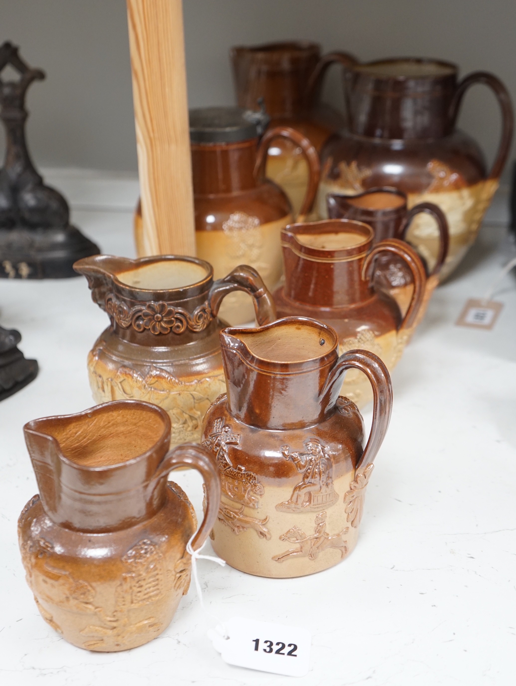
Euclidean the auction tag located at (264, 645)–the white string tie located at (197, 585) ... 2.1 inches
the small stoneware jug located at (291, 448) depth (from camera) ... 27.6 inches
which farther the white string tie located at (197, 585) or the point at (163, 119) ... the point at (163, 119)
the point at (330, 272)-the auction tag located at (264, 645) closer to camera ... the auction tag located at (264, 645)
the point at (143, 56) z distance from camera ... 34.9 inches
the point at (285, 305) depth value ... 34.7 inches
